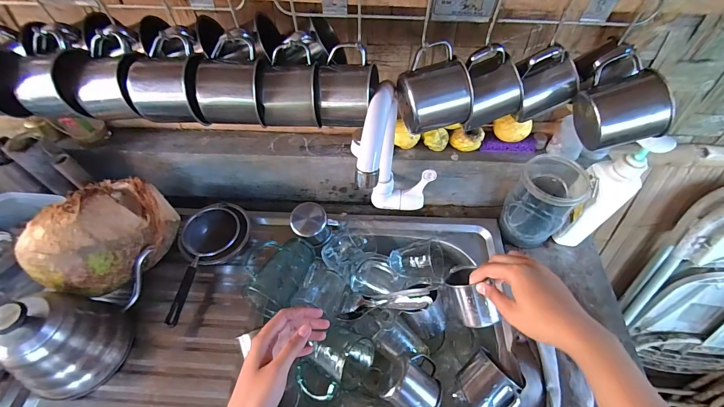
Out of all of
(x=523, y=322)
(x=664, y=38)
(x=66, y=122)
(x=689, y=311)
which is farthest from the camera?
(x=689, y=311)

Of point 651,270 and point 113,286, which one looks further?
point 651,270

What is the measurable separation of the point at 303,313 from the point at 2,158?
62.1 centimetres

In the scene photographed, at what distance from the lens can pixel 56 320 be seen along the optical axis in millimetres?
426

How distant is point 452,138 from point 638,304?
2.130 feet

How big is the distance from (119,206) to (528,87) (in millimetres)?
583

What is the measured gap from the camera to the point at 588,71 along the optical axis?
0.355 meters

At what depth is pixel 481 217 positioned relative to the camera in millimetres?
661

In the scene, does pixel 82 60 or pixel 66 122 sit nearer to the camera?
pixel 82 60

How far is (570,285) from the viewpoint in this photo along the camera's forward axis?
0.573 metres

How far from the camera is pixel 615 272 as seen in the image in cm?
80.1

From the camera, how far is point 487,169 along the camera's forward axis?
23.79 inches

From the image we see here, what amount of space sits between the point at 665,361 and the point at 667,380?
0.360 metres

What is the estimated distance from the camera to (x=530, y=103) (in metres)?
0.372

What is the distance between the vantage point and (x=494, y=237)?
0.622 m

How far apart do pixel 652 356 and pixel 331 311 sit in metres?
0.886

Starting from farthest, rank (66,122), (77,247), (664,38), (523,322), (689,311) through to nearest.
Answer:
(689,311) → (66,122) → (664,38) → (77,247) → (523,322)

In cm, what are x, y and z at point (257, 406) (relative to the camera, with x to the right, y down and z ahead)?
(-9.9, 19.1, 31.5)

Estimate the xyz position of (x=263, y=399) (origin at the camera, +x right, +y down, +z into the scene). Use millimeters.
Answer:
(-94, 187, 318)

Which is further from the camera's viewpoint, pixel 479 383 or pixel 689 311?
pixel 689 311

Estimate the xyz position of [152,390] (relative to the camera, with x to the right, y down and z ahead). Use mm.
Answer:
(-306, 273, 486)

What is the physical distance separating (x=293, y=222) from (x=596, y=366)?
1.506 feet

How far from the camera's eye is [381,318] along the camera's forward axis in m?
0.541
